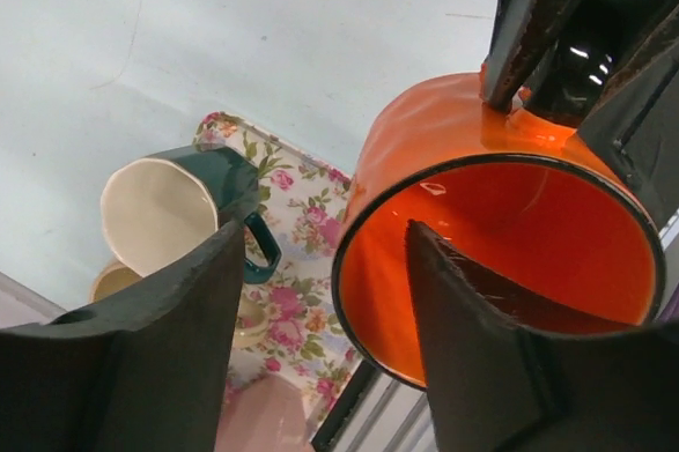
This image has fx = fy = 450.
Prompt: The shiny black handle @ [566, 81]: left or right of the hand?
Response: Pretty sure it's right.

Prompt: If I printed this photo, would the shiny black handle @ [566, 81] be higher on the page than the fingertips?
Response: Yep.

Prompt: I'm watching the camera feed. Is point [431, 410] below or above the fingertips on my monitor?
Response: In the image, point [431, 410] is below the fingertips.

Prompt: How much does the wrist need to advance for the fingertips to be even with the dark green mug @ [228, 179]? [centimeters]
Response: 12 cm forward.

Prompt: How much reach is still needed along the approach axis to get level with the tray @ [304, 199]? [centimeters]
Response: 15 cm ahead.

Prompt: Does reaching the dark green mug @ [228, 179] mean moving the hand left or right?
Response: Left, as far as I can tell.

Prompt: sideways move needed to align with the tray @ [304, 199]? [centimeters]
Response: Probably 2 cm to the left.

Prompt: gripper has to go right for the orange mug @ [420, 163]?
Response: Yep

